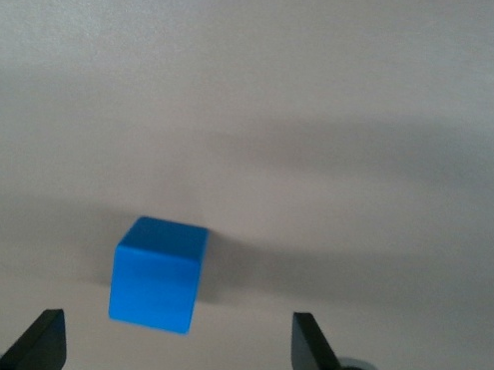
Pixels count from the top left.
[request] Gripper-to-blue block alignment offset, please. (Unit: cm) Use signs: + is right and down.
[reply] (-1.4, -1.6)
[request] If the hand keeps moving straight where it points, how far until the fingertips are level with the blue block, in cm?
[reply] 4.6
